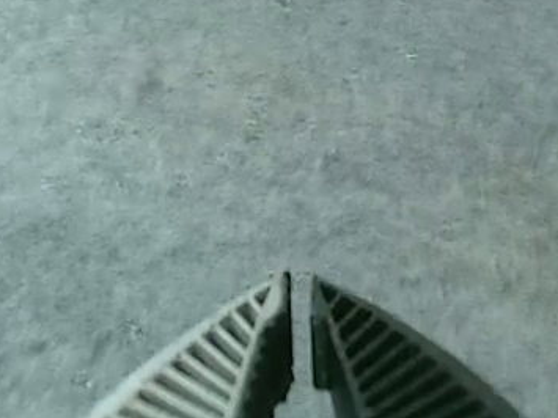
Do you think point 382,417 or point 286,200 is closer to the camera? point 382,417
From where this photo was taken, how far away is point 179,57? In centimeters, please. 38.3
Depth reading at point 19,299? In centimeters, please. 28.4
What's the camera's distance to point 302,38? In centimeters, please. 39.5
